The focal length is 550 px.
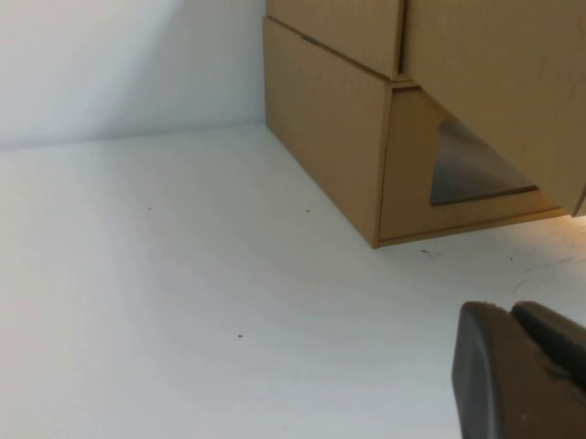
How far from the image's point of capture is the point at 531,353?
0.296 feet

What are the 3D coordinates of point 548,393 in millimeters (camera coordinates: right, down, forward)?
(37, 23, 78)

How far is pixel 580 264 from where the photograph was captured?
0.408 m

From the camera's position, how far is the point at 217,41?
0.591m

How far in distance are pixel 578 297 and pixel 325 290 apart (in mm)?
168

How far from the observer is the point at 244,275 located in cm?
38.8

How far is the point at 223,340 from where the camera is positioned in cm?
32.8

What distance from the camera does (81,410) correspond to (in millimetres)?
282

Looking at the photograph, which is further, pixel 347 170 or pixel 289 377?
pixel 347 170

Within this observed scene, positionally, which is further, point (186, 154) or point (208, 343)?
point (186, 154)

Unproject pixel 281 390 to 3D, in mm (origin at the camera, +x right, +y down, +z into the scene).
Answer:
(-3, 87, 295)

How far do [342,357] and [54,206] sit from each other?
0.297 meters

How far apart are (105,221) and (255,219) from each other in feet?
0.401

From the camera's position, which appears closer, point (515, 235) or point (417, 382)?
point (417, 382)

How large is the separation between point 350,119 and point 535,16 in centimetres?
18.8

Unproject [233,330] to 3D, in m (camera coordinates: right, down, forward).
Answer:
(-0.032, 0.063, 0.336)

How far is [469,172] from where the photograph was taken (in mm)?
449

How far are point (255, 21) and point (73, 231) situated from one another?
0.994ft

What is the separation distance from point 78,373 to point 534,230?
1.161ft

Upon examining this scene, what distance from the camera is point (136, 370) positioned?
1.006 feet

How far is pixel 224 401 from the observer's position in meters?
0.288
